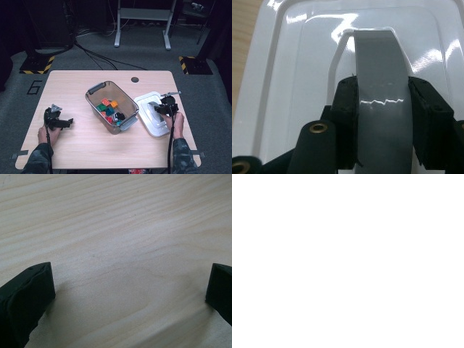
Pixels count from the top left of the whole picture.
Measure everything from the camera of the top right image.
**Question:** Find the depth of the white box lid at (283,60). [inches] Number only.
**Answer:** 6.9

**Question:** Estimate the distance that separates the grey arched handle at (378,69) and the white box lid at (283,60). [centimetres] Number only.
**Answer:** 10.0

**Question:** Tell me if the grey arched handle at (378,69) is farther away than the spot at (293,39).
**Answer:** no

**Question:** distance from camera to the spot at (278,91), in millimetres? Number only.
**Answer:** 162

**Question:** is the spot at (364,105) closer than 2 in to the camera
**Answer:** no

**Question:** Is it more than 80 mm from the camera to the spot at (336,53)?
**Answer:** yes

